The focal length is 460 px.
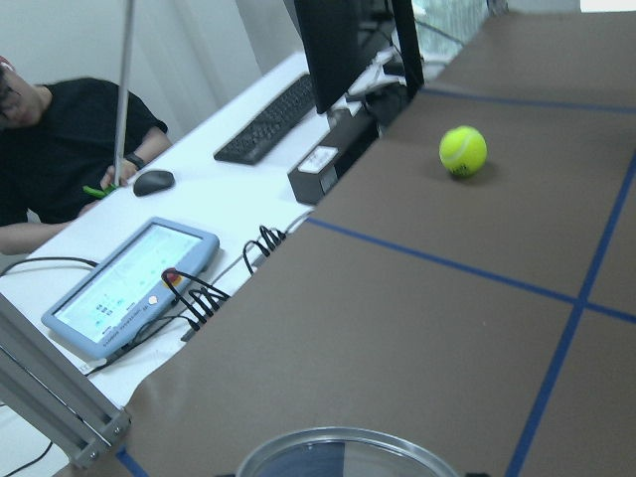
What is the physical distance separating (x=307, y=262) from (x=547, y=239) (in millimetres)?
356

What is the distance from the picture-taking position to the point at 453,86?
112.7 cm

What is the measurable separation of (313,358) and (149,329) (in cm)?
33.6

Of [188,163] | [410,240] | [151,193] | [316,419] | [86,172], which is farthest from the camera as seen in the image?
[86,172]

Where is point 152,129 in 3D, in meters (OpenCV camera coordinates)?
(-0.525, -0.351, 1.462)

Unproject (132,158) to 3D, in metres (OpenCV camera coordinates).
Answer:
(-0.524, -0.231, 1.304)

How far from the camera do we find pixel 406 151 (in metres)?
0.973

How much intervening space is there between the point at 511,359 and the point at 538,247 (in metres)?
0.203

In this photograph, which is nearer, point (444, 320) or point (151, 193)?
point (444, 320)

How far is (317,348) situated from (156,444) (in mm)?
220

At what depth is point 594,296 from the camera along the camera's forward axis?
22.01 inches

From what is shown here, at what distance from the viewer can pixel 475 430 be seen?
0.461 metres

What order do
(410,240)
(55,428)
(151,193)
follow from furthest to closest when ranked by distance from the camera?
(151,193)
(410,240)
(55,428)

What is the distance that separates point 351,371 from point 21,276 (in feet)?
2.671

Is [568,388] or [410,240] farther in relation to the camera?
[410,240]

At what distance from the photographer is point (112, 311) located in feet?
2.645

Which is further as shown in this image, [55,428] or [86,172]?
[86,172]

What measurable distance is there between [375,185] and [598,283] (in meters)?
0.424

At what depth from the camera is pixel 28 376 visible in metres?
0.422

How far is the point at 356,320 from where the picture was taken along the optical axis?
0.624 meters

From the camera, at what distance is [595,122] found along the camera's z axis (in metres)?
0.859

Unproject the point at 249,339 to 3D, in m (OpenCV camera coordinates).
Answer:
(-0.094, 0.137, 0.636)

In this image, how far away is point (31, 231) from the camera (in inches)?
51.02
